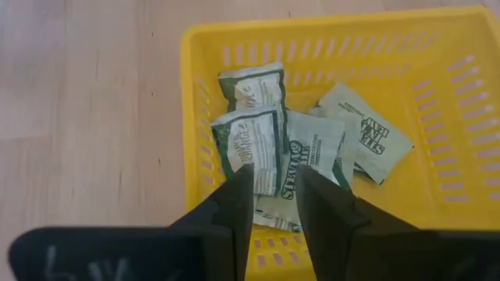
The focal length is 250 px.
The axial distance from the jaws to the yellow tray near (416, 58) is 61 mm.
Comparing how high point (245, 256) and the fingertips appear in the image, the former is lower.
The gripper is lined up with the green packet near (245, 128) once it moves 13 mm left and 15 mm up.
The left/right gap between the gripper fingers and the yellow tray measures 88 mm right.
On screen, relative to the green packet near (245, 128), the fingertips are lower.
